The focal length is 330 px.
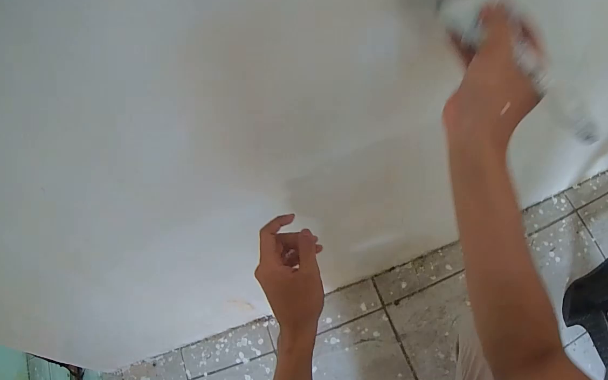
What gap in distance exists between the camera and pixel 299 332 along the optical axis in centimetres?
33.6

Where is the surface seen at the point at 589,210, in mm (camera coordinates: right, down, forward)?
(802, 36, 685)

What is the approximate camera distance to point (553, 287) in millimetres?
630

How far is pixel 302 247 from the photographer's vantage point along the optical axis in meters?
0.358

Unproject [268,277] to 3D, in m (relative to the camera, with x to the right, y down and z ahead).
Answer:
(-0.041, 0.093, 0.351)

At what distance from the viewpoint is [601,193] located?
0.695 meters

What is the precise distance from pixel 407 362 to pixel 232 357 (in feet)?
1.528

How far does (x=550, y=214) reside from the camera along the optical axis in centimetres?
73.1

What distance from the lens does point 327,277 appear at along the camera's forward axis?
0.781 metres

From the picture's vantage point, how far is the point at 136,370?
872mm

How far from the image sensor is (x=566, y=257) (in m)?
0.652

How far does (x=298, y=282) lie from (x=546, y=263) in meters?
0.709

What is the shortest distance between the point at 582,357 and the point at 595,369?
0.053 m

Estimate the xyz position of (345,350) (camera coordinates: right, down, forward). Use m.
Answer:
(0.087, 0.385, 0.729)

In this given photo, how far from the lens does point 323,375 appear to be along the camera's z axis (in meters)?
0.712
